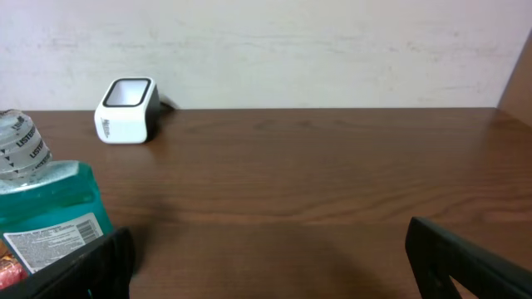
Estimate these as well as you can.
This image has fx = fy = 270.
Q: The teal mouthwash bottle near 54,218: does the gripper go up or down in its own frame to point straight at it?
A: Down.
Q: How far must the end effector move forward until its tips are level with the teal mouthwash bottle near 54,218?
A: 77 mm.
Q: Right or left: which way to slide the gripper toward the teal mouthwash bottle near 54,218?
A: Left.
